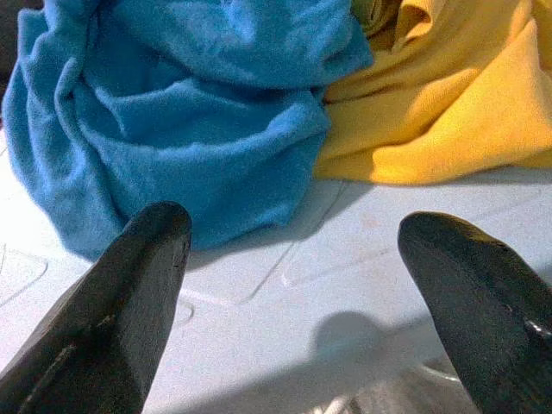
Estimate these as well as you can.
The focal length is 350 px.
shallower of point (200,44) and point (299,360): point (299,360)
point (15,106) range from camera (mm): 161
point (363,151) distance to camera (mm): 191
